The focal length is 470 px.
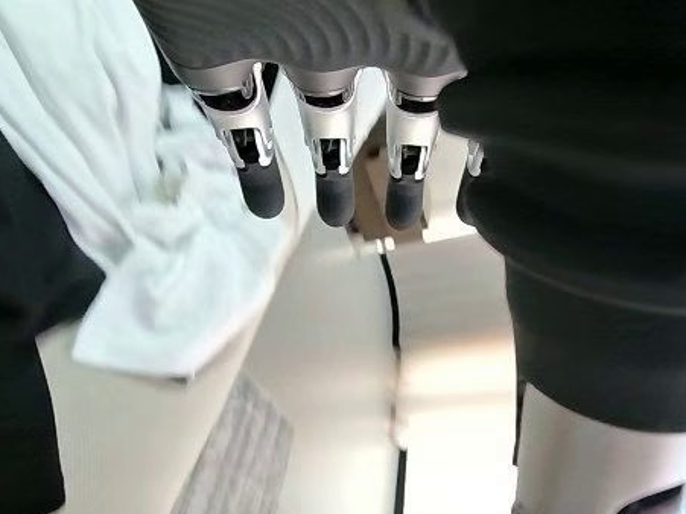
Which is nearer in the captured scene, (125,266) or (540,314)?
(540,314)

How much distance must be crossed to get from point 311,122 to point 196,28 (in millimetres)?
62

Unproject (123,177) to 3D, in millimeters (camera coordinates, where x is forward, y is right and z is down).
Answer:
(330, -145, -51)

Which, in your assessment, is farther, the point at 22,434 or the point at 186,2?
the point at 22,434

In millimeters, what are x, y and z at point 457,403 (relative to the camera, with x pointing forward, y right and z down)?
(2229, 557, 719)

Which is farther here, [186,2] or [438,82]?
[438,82]

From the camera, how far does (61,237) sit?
0.983 feet

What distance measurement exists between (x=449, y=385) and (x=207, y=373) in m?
2.10

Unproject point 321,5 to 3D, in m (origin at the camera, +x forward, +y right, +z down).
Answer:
(0.073, -0.003, -0.035)

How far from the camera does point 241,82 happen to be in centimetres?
10.9

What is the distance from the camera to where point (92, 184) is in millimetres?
310

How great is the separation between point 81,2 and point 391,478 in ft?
7.37

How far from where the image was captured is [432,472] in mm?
2186

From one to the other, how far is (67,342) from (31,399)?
40mm

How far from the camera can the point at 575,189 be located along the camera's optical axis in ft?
0.17

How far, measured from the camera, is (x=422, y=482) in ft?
7.09

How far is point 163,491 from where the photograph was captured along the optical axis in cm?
37.4

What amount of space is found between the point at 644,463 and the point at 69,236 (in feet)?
1.07

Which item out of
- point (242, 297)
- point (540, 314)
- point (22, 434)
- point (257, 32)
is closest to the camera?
point (540, 314)

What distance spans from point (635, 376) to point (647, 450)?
0.046 ft

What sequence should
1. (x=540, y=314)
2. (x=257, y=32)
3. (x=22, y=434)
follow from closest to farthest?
(x=540, y=314), (x=257, y=32), (x=22, y=434)

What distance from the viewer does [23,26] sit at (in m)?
0.29

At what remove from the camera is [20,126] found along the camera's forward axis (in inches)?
11.18
